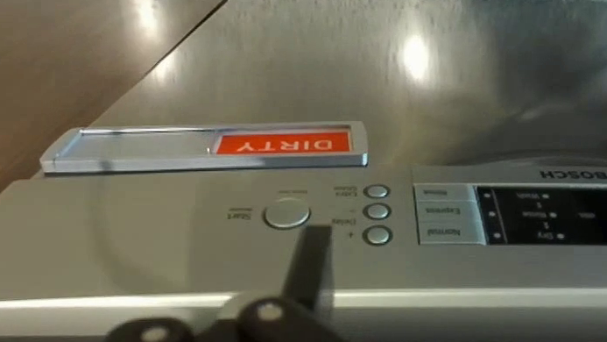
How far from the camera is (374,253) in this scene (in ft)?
0.887

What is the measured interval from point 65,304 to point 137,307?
2.8 centimetres

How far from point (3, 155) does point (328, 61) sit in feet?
0.883

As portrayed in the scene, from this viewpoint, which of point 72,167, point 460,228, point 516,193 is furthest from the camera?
point 72,167

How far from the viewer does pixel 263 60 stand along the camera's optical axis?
0.582 meters

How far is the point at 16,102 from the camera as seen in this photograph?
0.522 m

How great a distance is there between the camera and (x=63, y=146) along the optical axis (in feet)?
1.243

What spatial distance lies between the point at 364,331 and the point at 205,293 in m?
0.065

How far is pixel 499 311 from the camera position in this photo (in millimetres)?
249

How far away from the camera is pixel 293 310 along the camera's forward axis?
0.117 m

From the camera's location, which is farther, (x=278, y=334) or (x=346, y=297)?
(x=346, y=297)

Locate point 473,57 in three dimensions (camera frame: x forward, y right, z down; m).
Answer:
(0.586, 0.158, -0.106)

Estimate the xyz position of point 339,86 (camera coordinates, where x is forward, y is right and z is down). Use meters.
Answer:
(0.503, 0.029, -0.066)

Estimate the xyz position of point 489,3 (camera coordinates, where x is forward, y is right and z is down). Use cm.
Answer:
(86.9, 25.7, -23.2)

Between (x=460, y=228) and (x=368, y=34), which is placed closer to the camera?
(x=460, y=228)

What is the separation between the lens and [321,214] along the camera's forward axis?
0.295 meters

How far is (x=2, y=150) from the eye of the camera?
43.7 centimetres

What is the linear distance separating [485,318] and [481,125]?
19.0cm

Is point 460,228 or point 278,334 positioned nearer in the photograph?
point 278,334

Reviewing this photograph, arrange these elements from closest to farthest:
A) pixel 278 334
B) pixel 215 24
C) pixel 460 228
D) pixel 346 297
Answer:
1. pixel 278 334
2. pixel 346 297
3. pixel 460 228
4. pixel 215 24

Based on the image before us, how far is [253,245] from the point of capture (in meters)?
0.281

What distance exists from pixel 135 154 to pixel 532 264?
22.2 centimetres

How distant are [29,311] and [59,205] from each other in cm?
7.2
